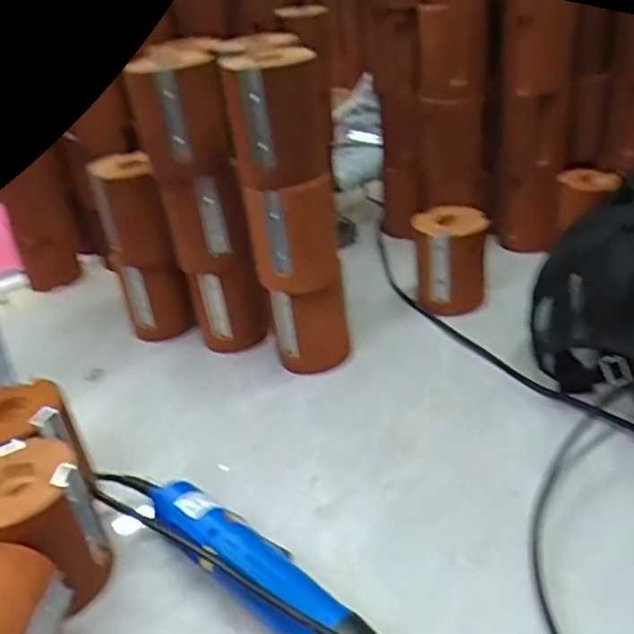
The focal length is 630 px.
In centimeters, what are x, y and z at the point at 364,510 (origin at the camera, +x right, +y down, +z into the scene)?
(3.6, 14.6, 47.7)

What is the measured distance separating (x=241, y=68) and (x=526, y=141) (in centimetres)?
36.8

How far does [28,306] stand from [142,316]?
0.772 feet

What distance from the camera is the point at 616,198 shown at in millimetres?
665

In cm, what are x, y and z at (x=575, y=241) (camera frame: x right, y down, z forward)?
(23.5, -6.9, 57.3)

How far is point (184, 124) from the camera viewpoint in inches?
21.97

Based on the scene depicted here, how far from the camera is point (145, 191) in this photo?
0.619 metres

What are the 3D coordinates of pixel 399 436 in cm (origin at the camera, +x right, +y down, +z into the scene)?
(7.1, 10.2, 53.8)

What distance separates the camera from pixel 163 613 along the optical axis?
423 mm

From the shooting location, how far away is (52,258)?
868mm

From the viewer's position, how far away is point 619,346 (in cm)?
50.6

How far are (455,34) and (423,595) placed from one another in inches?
22.17

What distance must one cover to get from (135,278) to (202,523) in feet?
1.084

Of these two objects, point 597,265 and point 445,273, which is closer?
point 597,265

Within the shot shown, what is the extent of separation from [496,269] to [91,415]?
47.5 cm

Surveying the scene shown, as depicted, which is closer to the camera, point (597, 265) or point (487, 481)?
point (487, 481)

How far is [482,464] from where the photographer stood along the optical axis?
1.657 ft

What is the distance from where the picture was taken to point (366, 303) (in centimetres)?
72.2

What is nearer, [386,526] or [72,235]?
[386,526]

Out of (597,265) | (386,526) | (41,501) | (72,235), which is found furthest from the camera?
(72,235)

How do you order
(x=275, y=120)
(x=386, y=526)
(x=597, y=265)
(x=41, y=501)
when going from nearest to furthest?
(x=41, y=501), (x=386, y=526), (x=275, y=120), (x=597, y=265)

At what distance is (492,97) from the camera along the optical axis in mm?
722

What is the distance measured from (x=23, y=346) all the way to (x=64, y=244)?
7.40 inches
